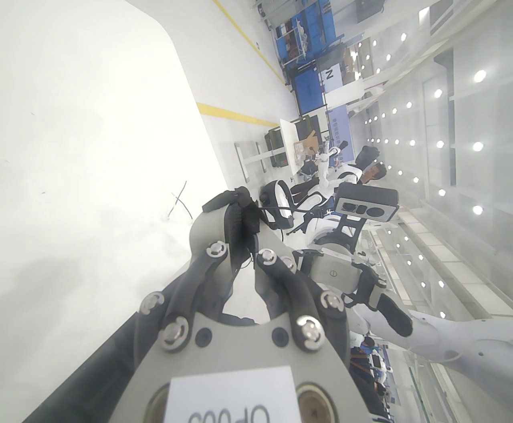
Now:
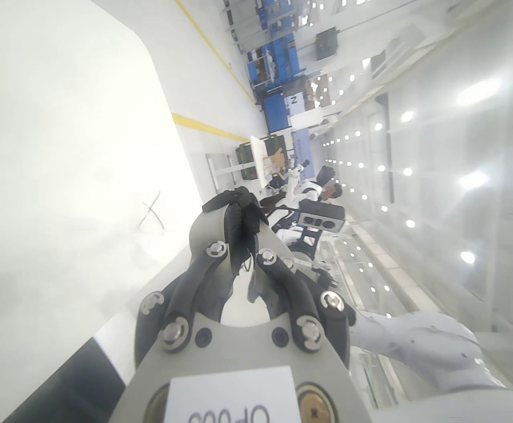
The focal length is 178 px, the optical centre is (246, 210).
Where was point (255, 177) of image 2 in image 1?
[286, 163]
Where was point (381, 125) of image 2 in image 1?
[441, 91]
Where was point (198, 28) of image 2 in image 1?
[223, 10]
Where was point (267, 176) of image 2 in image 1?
[298, 162]
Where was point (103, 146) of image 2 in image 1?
[132, 140]
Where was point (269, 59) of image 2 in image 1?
[300, 30]
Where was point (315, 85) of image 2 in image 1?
[355, 54]
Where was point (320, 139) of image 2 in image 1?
[361, 116]
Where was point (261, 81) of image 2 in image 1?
[292, 58]
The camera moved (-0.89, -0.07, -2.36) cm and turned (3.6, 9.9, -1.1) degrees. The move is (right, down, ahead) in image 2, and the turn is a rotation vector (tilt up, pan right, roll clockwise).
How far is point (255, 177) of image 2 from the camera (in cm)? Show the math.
In image 1: (286, 163)
Lens distortion: small
Corrected for the turn = (286, 163) rotated by (-3.6, -9.9, 1.1) degrees = (255, 176)
Parallax in y = 176 - 177 = -1 px, too small to triangulate
Estimated depth ≈ 310.0 cm
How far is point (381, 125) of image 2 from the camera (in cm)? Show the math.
In image 1: (441, 91)
Lens distortion: small
Corrected for the turn = (441, 91) rotated by (-3.6, -9.9, 1.1) degrees = (380, 125)
Parallax in x = 380 - 381 = -1 px, too small to triangulate
Estimated depth ≈ 520.0 cm
